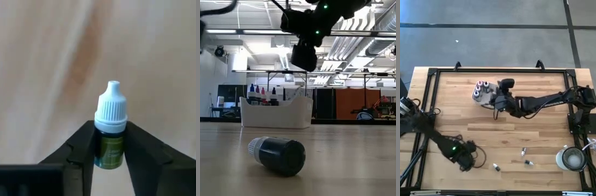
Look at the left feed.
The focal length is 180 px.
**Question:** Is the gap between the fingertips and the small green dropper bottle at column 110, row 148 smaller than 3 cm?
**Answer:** yes

